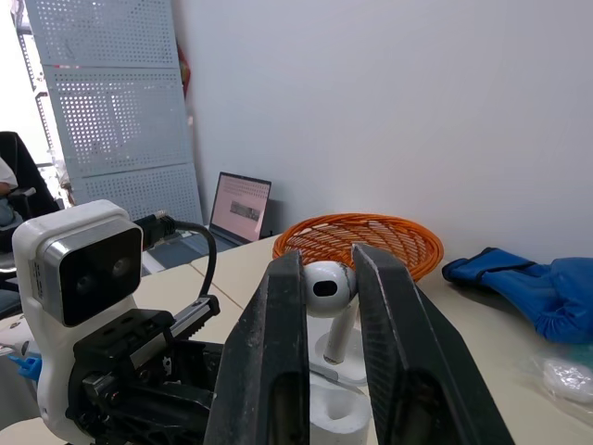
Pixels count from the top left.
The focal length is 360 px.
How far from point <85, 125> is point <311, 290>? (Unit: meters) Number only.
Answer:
1.461
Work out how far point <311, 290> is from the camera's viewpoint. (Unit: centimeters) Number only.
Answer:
9.6
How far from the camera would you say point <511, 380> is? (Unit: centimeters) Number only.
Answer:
39.7
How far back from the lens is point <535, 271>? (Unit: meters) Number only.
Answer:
0.508
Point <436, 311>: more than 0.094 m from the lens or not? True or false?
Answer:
False.
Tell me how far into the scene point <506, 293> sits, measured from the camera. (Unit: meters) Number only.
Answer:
0.480
